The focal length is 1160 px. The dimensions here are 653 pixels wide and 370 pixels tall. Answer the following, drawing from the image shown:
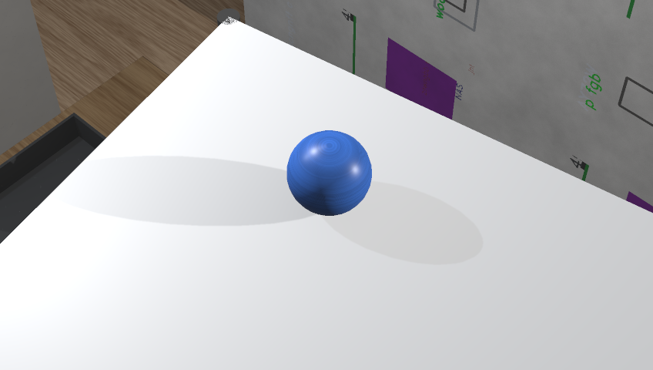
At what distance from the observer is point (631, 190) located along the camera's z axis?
1.166 metres

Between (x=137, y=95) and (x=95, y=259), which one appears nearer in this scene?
(x=95, y=259)

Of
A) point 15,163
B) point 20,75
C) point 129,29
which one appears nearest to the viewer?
point 15,163

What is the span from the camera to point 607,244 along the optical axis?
1.761 ft

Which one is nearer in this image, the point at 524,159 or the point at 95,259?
the point at 95,259

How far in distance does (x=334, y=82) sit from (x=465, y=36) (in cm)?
63.0

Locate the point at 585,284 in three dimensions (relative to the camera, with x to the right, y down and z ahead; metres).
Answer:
(0.117, 0.045, 0.523)

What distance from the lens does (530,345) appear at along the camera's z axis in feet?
1.652

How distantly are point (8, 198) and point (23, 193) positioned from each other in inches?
0.66

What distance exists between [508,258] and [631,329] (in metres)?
0.063

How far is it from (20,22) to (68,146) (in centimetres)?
35.0

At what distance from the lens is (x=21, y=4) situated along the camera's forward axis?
153.7 cm

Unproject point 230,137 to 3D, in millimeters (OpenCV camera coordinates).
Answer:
(-48, -24, 578)

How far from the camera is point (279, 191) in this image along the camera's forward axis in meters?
0.557

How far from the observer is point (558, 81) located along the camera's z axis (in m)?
1.144

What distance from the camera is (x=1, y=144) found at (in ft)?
5.448

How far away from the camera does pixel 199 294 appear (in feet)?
1.709

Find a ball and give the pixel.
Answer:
(329,173)
